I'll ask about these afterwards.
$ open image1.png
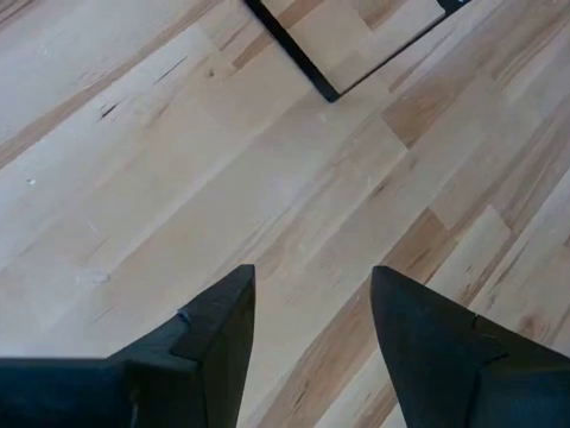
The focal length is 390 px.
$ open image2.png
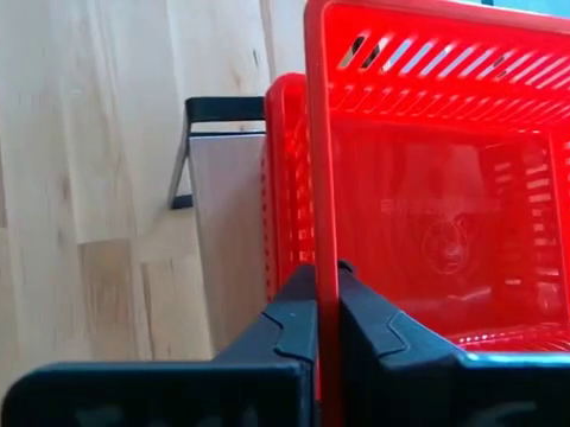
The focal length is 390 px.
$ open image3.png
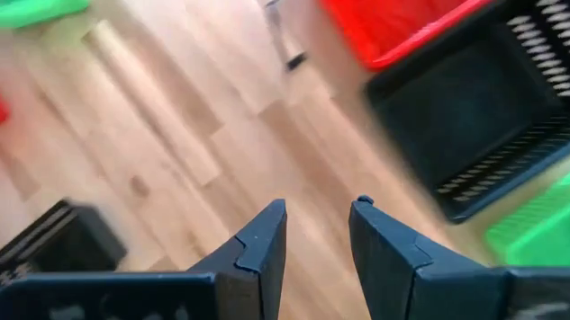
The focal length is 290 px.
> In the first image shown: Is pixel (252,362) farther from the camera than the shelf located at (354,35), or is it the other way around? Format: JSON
{"estimate": "shelf located at (354,35)"}
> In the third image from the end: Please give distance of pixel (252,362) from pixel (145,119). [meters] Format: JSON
{"estimate_m": 0.182}
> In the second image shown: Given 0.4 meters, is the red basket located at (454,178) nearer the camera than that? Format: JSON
{"estimate": true}
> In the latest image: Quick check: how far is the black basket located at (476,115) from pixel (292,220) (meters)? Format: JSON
{"estimate_m": 0.289}
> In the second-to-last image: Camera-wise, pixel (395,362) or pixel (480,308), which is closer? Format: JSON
{"estimate": "pixel (395,362)"}
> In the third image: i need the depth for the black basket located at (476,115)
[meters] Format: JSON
{"estimate_m": 0.388}
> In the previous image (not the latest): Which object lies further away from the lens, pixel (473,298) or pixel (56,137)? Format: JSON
{"estimate": "pixel (56,137)"}
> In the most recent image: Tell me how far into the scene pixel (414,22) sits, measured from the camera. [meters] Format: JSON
{"estimate_m": 0.394}
